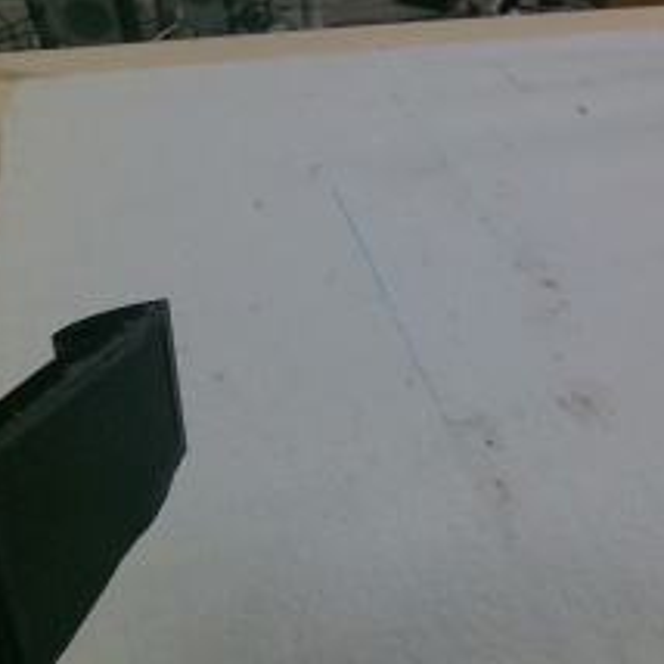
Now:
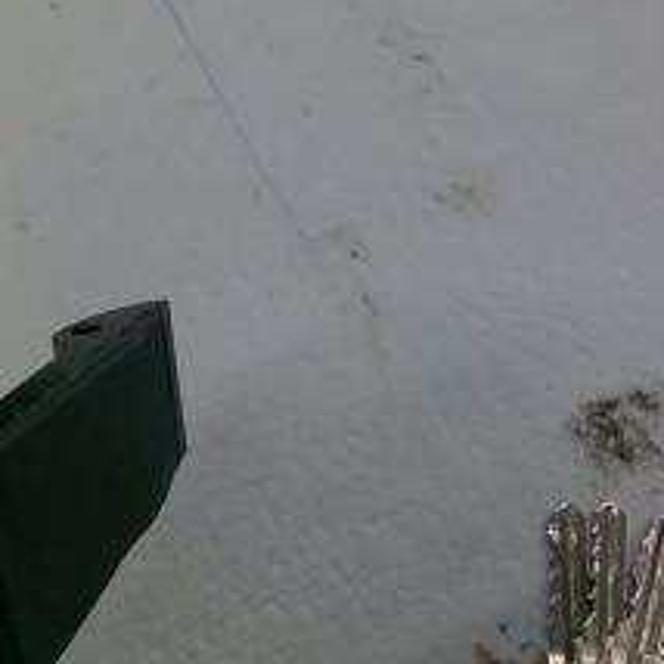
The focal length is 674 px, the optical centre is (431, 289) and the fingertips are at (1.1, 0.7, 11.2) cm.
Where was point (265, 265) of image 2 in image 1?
[414, 440]
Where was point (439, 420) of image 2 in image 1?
[558, 601]
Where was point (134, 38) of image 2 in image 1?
[319, 238]
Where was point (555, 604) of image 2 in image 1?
out of view
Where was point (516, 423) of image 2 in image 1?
[626, 615]
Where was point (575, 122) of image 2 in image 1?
out of view
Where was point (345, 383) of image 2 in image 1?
[478, 554]
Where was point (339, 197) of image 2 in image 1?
[478, 391]
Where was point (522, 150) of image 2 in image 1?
[633, 372]
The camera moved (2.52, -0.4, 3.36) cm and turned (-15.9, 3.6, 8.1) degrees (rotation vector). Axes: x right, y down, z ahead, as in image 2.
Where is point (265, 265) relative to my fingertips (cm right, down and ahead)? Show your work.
In image 1: (414, 440)
Lens distortion: small
Without the rotation = (414, 440) rotated by (15.9, -3.6, -8.1) degrees = (380, 255)
Parallax in x = 380 - 265 = 115 px
Pixels from centre = 380 - 431 = -51 px
Depth = (focal length * move right - pixels from centre * move ahead) / parallax = (674 * 2.52 - (-51) * 3.36) / 115 = (1698.48 - (-171.36)) / 115 = 1869.84 / 115 = 16.3 cm
Right of the camera = (x - centre x) * depth / focal length = (265 - 431) * 16.3 / 674 = -4.0 cm
Down from the camera = (y - centre y) * depth / focal length = (265 - 289) * 16.3 / 674 = -0.6 cm
From the fingertips = (right, down, depth) - fingertips = (-4.0, -0.6, 16.3) - (1.1, 0.7, 11.2) = (-5.1, -1.3, 5.1) cm
If I closed now, would that point be between the fingertips? no
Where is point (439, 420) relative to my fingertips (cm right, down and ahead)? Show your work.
In image 1: (558, 601)
Lens distortion: small
Without the rotation = (558, 601) rotated by (15.9, -3.6, -8.1) degrees = (533, 378)
Parallax in x = 533 - 439 = 94 px
Pixels from centre = 533 - 431 = 102 px
Depth = (focal length * move right - pixels from centre * move ahead) / parallax = (674 * 2.52 - 102 * 3.36) / 94 = (1698.48 - 342.72) / 94 = 1355.76 / 94 = 14.4 cm
Right of the camera = (x - centre x) * depth / focal length = (439 - 431) * 14.4 / 674 = 0.2 cm
Down from the camera = (y - centre y) * depth / focal length = (420 - 289) * 14.4 / 674 = 2.8 cm
From the fingertips = (right, down, depth) - fingertips = (0.2, 2.8, 14.4) - (1.1, 0.7, 11.2) = (-0.9, 2.1, 3.2) cm
If I closed now, would that point be between the fingertips? no
